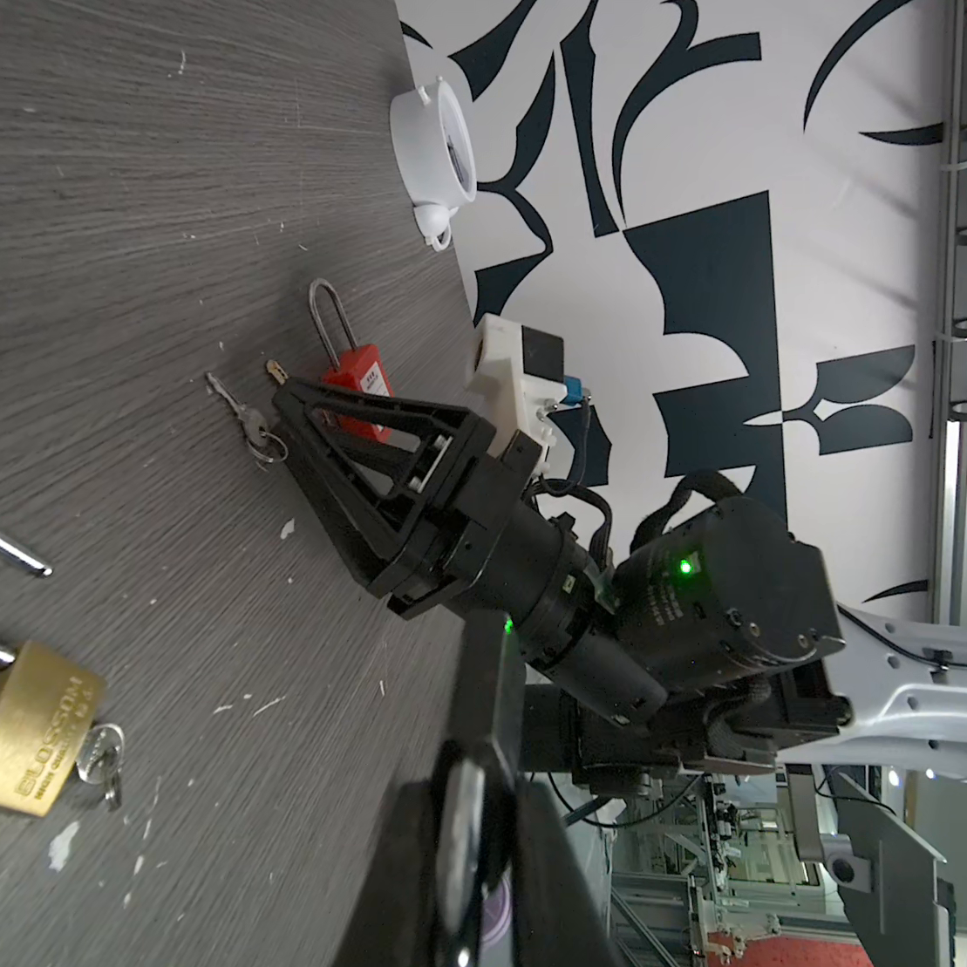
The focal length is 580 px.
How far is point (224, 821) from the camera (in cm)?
21.8
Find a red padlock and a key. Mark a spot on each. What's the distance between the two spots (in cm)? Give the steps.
Red padlock: at (357, 369), depth ≈ 31.5 cm
Key: at (264, 441), depth ≈ 26.5 cm
Gap across the image ≈ 5.2 cm
Depth gap = 31.5 − 26.5 = 5.0 cm
Total distance = √(gap across the image² + depth gap²) = √(5.2² + 5.0²) = 7.2 cm
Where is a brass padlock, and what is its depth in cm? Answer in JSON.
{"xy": [25, 736], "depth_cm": 14.8}
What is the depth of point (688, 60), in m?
0.521
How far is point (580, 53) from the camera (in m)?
0.539
